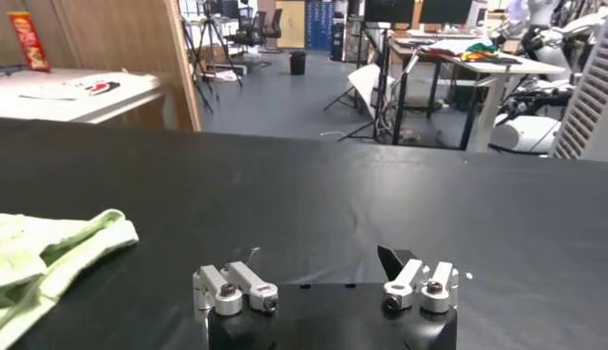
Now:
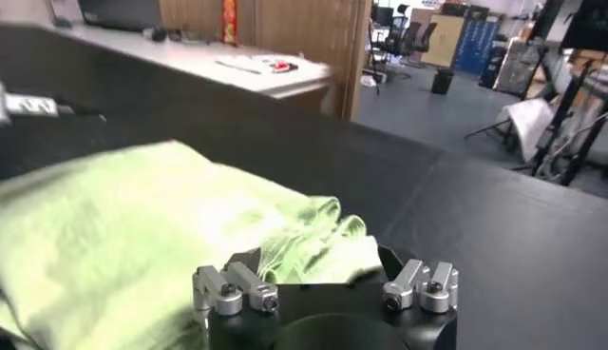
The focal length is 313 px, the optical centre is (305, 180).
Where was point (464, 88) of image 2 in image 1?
[317, 65]
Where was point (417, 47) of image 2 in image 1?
[270, 33]
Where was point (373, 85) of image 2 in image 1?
[235, 78]
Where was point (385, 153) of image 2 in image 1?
[188, 151]
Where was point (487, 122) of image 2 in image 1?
[340, 91]
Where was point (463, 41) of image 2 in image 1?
[308, 22]
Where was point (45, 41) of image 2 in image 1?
out of view
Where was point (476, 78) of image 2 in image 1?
[327, 54]
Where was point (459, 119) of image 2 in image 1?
[318, 94]
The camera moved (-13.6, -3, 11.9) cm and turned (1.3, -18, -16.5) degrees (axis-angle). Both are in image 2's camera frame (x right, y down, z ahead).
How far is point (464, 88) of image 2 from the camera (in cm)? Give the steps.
Match in image 1: (317, 65)
Lens distortion: small
With the camera's turn undone = (317, 65) rotated by (-1.3, 18, 16.5) degrees = (453, 87)
Disparity in x = 453 - 464 = -11 px
Pixels from centre = 453 - 305 = 148 px
Depth = (focal length × move right - pixels from centre × move ahead) / disparity = (313 × (-13.6) - 148 × 11.9) / (-11) = (-4256.8 - 1761.2) / (-11) = -6018 / (-11) = 547.1 cm
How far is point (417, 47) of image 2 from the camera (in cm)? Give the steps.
Match in image 1: (270, 33)
Lens distortion: small
With the camera's turn undone = (270, 33) rotated by (-1.3, 18, 16.5) degrees = (412, 47)
Disparity in x = 412 - 417 = -5 px, too small to triangulate
Estimated depth ≈ 691.4 cm
